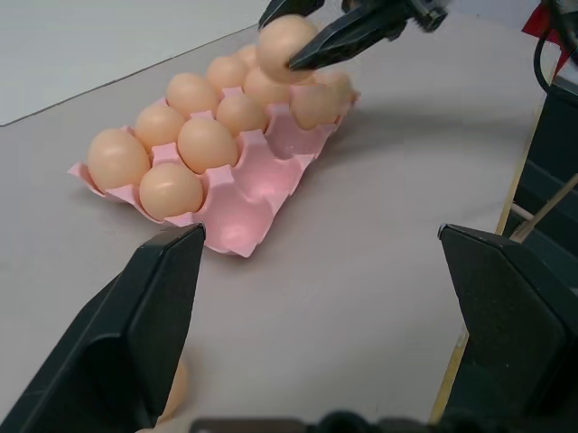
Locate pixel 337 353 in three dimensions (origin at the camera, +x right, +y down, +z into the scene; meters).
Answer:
(0.027, 0.076, 0.199)

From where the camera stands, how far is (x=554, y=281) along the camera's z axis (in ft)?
0.22

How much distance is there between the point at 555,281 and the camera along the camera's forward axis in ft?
0.22

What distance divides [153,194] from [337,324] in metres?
0.13

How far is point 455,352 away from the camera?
20.7 centimetres

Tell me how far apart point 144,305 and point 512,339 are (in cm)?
7.3

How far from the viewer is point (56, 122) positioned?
0.29 m

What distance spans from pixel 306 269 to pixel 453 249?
14.3 centimetres

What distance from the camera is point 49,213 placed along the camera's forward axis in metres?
0.23

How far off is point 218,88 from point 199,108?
0.04 m

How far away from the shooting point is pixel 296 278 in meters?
0.23

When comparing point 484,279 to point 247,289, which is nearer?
point 484,279

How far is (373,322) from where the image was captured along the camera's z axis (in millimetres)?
214

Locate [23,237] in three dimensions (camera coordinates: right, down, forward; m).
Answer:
(-0.165, 0.012, 0.217)

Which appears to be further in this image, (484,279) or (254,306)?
(254,306)

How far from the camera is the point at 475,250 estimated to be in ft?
0.28

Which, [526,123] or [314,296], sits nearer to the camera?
[314,296]

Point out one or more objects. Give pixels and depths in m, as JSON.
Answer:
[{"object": "egg carton", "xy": [256, 192], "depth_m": 0.253}]
